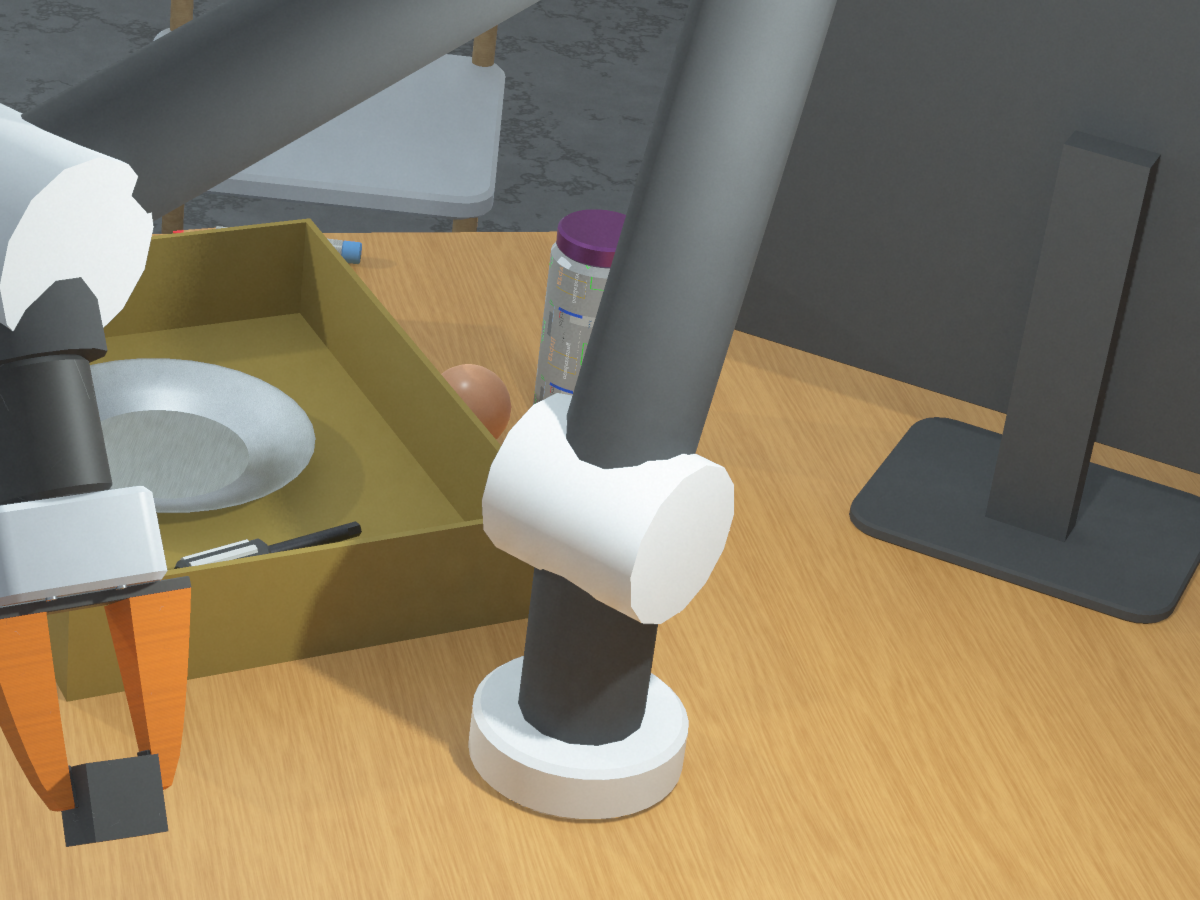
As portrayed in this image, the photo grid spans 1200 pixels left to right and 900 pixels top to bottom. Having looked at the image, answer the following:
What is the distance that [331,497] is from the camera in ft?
6.11

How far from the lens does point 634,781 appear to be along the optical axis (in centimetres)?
160.0

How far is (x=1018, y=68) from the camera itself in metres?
1.80

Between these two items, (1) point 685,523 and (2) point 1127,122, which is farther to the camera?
(2) point 1127,122

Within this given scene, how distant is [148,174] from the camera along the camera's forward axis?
131.9 centimetres

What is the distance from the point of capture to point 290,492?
1.86 metres

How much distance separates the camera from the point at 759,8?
4.786 ft

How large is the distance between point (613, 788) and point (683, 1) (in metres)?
3.72

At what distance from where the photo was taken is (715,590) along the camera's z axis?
1.82 metres

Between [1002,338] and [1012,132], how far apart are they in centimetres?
14.2

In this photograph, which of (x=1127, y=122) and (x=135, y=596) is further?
(x=1127, y=122)

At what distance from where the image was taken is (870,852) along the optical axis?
1.61 meters

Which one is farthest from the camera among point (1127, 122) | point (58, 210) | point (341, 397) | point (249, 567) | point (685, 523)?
point (341, 397)

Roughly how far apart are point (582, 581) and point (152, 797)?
0.32 m

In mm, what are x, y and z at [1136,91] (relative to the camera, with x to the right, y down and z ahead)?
(327, -219, 1779)

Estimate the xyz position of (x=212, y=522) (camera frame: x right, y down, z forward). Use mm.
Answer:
(-242, 45, 1821)

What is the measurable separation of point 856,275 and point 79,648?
58.4cm

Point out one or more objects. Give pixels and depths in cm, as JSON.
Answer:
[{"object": "monitor", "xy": [1009, 277], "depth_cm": 186.8}, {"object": "plate", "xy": [198, 432], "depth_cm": 190.5}]
